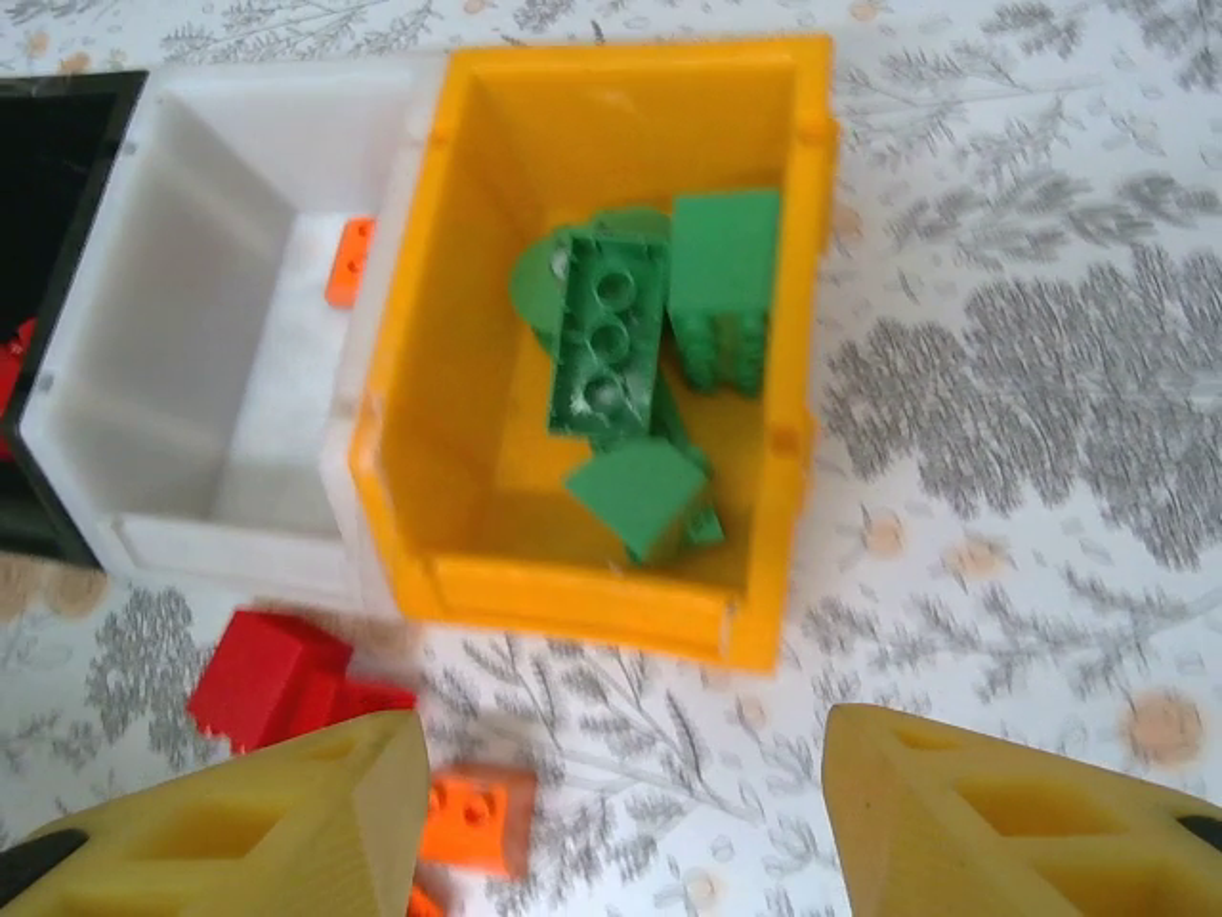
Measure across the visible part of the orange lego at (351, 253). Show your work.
Physical size ≈ 3.6 cm
Edges: (337, 305), (361, 219)
Size in the image = √((361 − 337)² + (305 − 219)²) = 89 px
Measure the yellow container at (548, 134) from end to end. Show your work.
Physical size ≈ 17.8 cm
Edges: (553, 632), (643, 47)
Size in the image = √((643 − 553)² + (632 − 47)²) = 592 px
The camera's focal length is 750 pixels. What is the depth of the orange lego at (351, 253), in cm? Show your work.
Depth = focal length × physical size / size in the image = 750 × 3.6 / 89 = 30.3 cm
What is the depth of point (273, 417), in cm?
30.7
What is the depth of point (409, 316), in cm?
21.3
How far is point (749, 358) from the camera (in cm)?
23.1
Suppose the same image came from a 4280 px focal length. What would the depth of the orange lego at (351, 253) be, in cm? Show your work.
Depth = focal length × physical size / size in the image = 4280 × 3.6 / 89 = 173.1 cm
